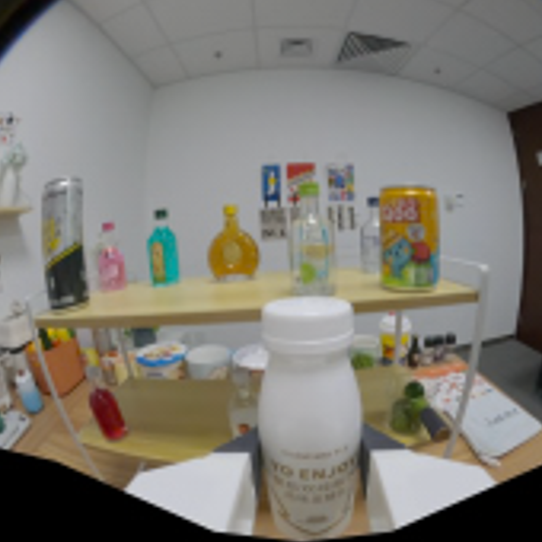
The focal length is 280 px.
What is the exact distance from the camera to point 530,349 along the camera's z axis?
1782 mm

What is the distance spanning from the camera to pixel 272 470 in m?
0.10

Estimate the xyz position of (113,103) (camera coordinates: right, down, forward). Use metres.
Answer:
(-1.093, -1.135, 1.357)

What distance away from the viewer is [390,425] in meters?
0.26

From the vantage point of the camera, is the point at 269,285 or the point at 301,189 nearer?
the point at 301,189

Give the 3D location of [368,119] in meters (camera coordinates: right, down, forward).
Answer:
(0.739, -1.244, 1.909)

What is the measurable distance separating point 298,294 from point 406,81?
2.65m

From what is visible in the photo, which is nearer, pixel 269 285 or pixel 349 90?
pixel 269 285

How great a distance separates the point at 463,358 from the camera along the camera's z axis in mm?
2016

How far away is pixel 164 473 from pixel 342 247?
206.5 centimetres

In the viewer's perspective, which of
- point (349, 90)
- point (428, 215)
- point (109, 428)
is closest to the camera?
point (428, 215)

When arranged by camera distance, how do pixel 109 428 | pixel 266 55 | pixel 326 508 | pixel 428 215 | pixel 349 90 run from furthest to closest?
pixel 349 90 → pixel 266 55 → pixel 109 428 → pixel 428 215 → pixel 326 508

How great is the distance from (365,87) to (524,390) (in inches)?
108.36

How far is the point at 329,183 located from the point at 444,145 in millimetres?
1152

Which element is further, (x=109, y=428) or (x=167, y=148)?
(x=167, y=148)

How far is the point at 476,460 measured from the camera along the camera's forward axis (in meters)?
0.29

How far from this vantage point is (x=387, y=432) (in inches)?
10.20

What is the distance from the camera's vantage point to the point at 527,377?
1.38 meters

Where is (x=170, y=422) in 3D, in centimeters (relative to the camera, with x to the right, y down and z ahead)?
(-13.9, 19.5, 31.1)

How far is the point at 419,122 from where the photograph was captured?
6.194ft

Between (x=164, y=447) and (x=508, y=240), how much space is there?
3038 mm

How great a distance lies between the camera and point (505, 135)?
184.2 cm

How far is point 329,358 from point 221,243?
26.8cm
